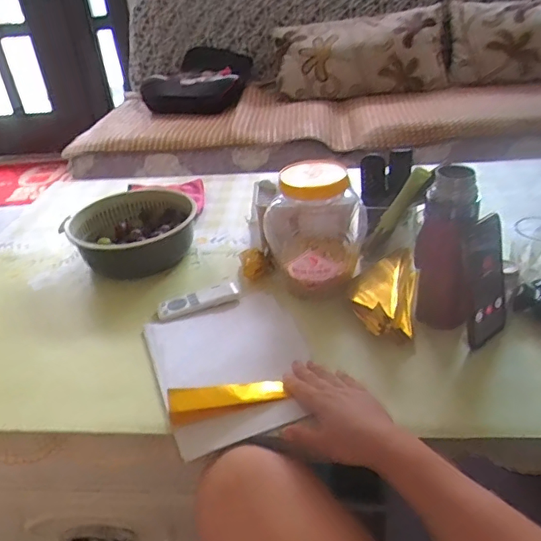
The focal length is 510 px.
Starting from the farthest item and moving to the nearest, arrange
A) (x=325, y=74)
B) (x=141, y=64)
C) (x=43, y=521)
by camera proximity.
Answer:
(x=141, y=64)
(x=325, y=74)
(x=43, y=521)

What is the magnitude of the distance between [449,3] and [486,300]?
185.0 centimetres

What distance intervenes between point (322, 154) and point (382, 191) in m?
0.78

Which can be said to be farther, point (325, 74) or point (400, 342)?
point (325, 74)

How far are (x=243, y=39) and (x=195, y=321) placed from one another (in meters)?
1.74

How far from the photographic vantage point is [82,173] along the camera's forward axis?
1.73 m

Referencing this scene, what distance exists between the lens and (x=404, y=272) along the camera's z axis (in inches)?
32.08

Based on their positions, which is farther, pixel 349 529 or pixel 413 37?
pixel 413 37

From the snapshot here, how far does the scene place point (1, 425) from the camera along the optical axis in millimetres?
618

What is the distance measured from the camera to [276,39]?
6.755ft

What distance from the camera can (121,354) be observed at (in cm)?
71.5

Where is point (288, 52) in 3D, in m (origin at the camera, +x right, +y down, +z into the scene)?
(0.069, -0.844, 1.990)

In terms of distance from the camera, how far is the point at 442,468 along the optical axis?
1.580 ft

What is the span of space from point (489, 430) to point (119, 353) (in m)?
0.48

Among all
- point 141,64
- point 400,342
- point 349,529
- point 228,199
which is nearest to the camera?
point 349,529

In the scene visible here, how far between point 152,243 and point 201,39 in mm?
1603

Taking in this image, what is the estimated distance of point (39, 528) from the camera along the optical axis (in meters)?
0.78

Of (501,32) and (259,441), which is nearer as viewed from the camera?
(259,441)

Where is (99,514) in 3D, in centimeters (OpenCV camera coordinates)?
(-24.8, 35.5, 74.9)

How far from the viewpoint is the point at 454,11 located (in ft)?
6.74

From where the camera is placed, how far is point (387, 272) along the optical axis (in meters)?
0.80

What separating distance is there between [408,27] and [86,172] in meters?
1.30

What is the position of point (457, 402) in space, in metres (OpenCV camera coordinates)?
(0.220, 0.155, 0.606)
